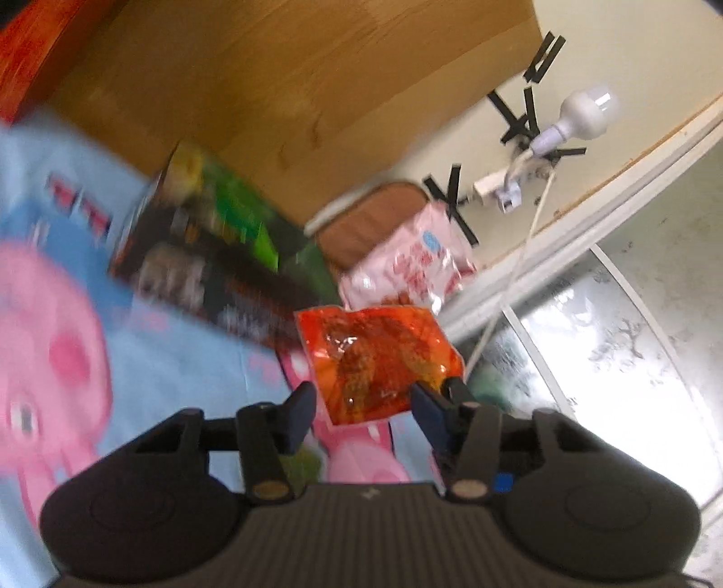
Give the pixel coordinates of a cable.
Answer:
[532, 230]

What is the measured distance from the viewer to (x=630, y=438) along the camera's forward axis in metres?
0.496

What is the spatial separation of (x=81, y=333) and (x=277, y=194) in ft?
1.120

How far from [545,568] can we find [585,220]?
0.837m

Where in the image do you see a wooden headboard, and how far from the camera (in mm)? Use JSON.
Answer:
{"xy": [280, 82], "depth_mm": 305}

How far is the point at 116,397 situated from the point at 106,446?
33mm

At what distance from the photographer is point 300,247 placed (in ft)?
1.162

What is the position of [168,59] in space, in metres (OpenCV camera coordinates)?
(-0.214, -0.266, 0.233)

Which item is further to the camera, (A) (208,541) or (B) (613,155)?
(B) (613,155)

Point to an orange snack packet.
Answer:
[377,362]

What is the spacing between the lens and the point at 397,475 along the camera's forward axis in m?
0.374

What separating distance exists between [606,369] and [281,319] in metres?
0.658

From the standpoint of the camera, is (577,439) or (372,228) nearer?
(577,439)

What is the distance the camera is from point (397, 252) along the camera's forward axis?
487mm

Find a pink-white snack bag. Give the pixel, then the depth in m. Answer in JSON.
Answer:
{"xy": [407, 263], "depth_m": 0.490}

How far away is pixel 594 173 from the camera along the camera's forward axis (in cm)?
61.9

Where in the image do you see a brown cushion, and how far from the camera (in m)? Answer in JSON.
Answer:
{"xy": [375, 217], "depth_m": 0.507}

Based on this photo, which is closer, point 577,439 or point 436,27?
point 577,439

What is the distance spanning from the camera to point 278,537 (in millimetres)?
46

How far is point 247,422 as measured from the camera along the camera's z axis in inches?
3.34

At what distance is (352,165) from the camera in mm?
428

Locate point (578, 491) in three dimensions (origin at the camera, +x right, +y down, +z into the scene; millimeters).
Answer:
(43, 37, 52)
